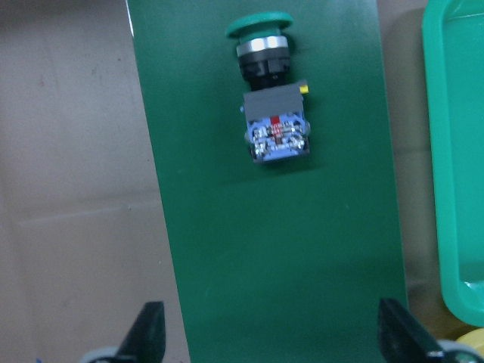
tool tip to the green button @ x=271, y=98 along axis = 4.6 centimeters.
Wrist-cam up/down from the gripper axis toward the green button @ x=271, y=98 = Up.
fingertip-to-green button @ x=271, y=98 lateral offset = Right: 0.3 centimeters.
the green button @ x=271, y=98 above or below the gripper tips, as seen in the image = Above.
